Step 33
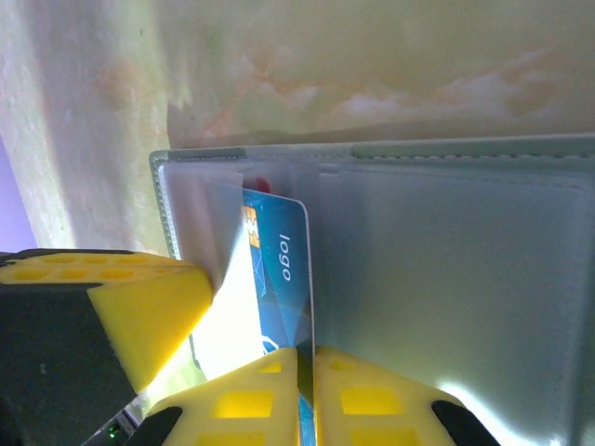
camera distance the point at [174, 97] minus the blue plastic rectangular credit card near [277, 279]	4 cm
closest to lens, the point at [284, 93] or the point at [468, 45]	The point at [468, 45]
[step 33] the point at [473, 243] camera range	7 cm
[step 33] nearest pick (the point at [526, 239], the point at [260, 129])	The point at [526, 239]
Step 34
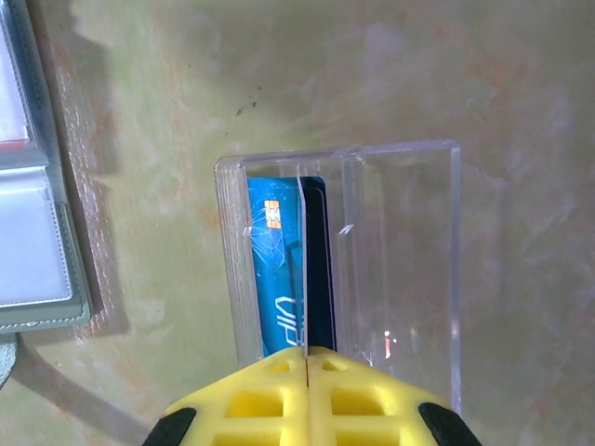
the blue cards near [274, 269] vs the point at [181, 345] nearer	The blue cards near [274, 269]
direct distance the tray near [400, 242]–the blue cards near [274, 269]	7 cm
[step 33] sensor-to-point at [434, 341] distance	8 cm
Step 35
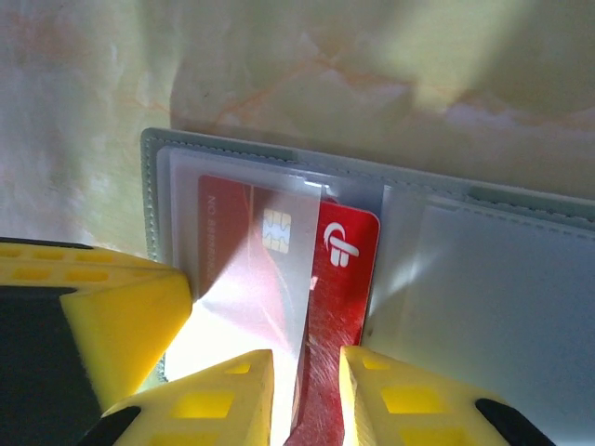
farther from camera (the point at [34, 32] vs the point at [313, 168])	The point at [34, 32]
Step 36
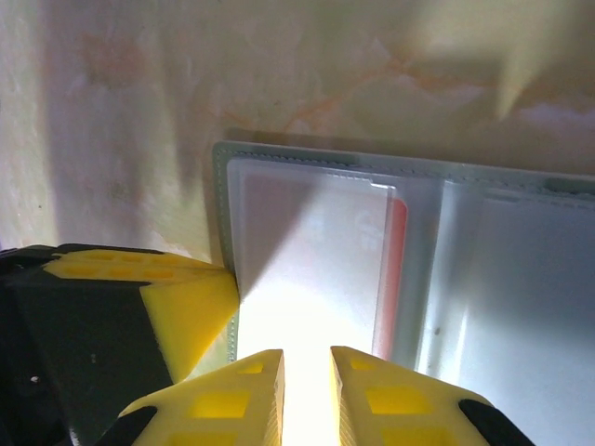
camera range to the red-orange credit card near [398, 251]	9 cm
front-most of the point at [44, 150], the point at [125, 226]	The point at [125, 226]
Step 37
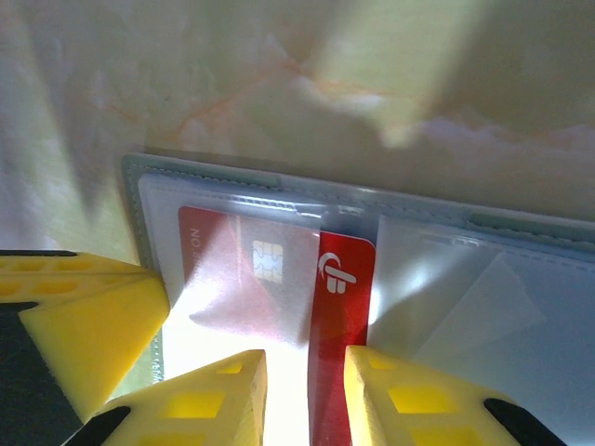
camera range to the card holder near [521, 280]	7 cm
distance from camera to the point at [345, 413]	10 cm
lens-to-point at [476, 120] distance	7 cm
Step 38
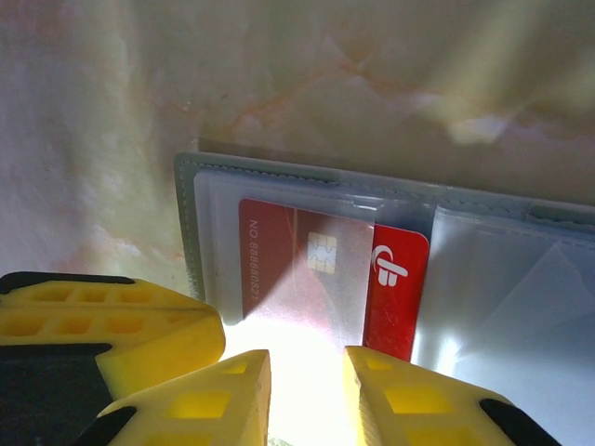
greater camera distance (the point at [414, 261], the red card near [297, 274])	The red card near [297, 274]
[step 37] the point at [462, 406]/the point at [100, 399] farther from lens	The point at [100, 399]
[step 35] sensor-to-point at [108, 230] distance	16 cm
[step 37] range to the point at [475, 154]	7 cm
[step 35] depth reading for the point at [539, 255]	7 cm
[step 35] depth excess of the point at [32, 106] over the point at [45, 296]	9 cm
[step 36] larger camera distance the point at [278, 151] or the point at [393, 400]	The point at [278, 151]
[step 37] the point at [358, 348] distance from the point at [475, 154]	5 cm
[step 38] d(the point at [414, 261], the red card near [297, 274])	3 cm
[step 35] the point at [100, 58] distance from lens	13 cm
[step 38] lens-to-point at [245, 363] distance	8 cm
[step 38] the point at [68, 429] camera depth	9 cm
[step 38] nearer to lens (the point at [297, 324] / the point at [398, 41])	The point at [398, 41]
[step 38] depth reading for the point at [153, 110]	13 cm
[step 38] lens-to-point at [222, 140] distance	11 cm
